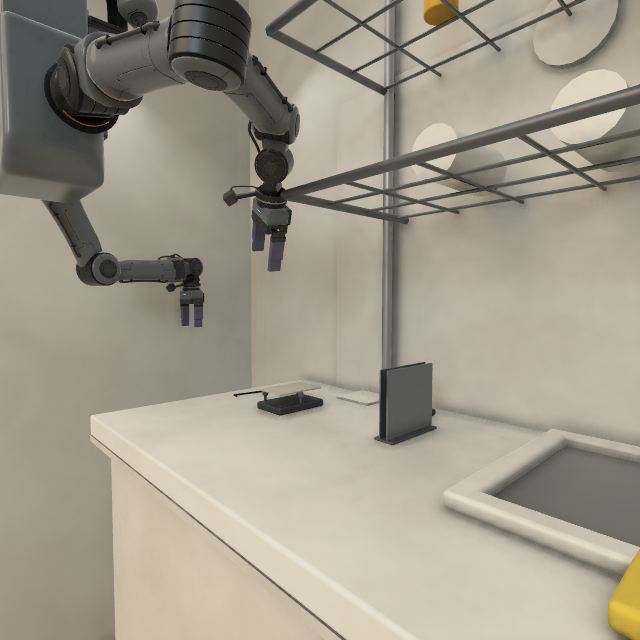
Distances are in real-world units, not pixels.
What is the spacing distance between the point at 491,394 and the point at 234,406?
0.648 meters

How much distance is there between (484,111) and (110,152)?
121.4 cm

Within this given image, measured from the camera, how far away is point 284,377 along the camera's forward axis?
5.237ft

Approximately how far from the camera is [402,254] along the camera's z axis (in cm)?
117.9

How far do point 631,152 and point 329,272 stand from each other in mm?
867

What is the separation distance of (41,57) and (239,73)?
0.493 metres

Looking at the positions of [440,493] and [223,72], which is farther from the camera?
[440,493]

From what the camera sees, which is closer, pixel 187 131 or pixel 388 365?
pixel 388 365

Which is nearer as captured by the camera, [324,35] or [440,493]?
[440,493]

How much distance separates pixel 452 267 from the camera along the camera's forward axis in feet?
3.508

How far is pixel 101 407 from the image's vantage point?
58.62 inches

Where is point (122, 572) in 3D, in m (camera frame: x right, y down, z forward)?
(-0.463, 0.593, 1.001)

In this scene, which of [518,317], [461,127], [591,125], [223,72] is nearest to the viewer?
[223,72]

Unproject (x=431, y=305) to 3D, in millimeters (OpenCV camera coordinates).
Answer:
(292, -38, 1117)

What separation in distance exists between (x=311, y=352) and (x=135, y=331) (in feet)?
2.144

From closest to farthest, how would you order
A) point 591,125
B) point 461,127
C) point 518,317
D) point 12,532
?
point 591,125, point 518,317, point 461,127, point 12,532

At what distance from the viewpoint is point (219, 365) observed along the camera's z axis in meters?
1.799

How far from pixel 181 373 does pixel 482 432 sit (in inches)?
46.51

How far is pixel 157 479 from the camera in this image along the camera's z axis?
75.1cm

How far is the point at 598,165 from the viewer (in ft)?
2.239

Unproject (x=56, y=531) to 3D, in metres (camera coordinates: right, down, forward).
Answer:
(-0.871, 0.699, 1.409)

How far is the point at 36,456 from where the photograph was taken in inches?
53.63

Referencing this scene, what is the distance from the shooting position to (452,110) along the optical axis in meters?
1.055
